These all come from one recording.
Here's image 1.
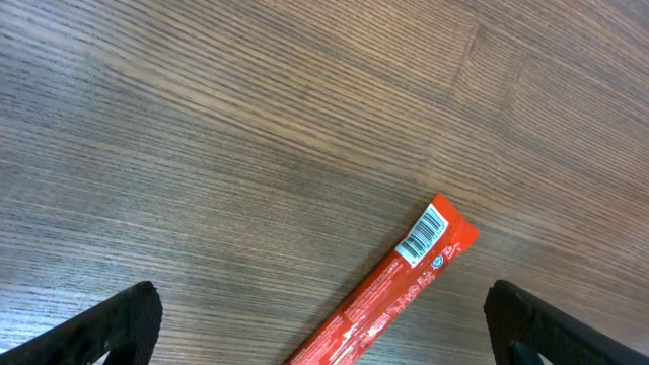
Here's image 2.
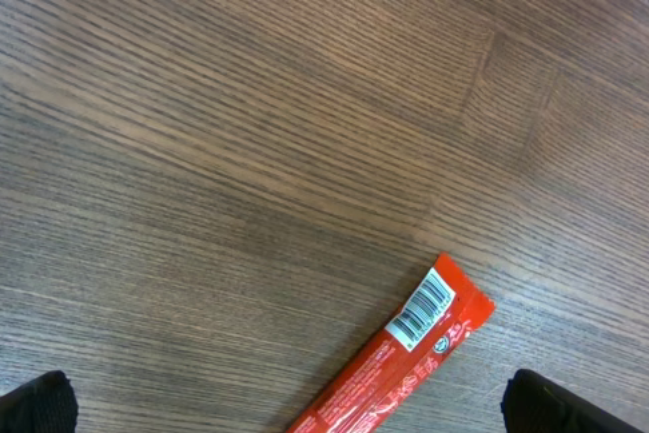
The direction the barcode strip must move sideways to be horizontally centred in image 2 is left.
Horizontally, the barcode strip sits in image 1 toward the right.
